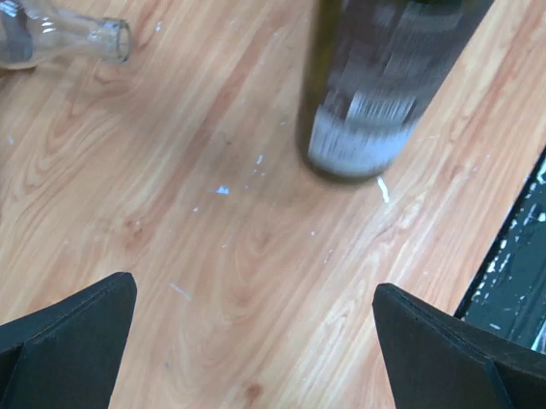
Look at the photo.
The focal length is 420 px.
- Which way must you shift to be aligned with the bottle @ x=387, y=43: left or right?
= right
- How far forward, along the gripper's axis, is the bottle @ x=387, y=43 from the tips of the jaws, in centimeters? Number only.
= 9.2
